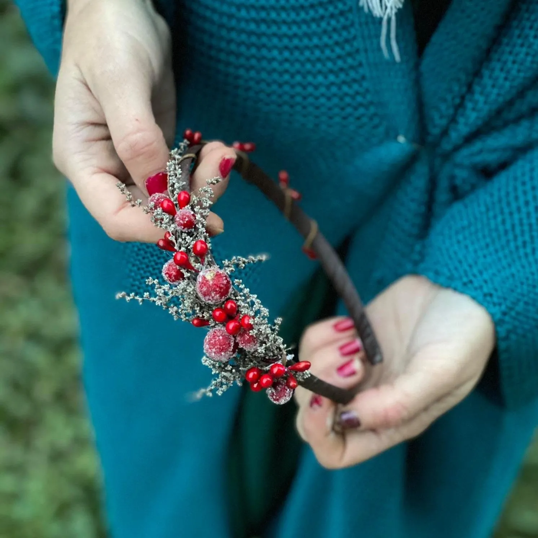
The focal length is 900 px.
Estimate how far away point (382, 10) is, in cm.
53.5
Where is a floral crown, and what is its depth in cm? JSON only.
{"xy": [229, 295], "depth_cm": 44.4}
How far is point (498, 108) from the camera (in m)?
0.570
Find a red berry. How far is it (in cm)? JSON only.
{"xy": [213, 285], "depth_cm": 42.9}
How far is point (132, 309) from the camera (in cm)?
63.8
